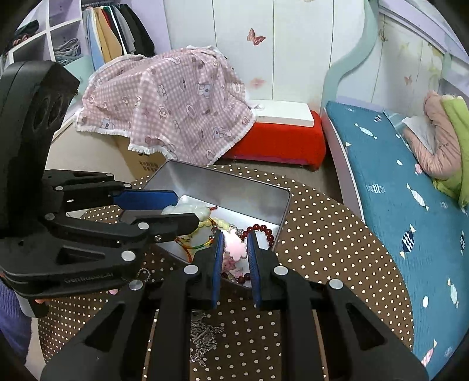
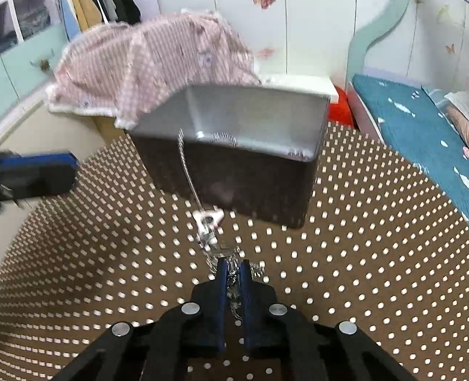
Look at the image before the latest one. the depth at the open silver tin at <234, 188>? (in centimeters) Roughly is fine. 19 centimeters
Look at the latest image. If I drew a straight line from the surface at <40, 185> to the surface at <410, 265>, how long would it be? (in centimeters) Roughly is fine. 24 centimeters
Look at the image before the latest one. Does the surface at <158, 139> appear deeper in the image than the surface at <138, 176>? no
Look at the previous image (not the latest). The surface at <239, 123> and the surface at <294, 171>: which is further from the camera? the surface at <294, 171>
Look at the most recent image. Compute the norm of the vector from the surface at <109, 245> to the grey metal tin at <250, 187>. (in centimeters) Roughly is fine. 13 centimeters
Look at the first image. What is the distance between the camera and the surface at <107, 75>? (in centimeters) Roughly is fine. 66 centimeters
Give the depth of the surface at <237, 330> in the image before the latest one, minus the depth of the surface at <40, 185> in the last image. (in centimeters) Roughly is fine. 5 centimeters
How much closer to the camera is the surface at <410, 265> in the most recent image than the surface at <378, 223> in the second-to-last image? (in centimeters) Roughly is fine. 34 centimeters
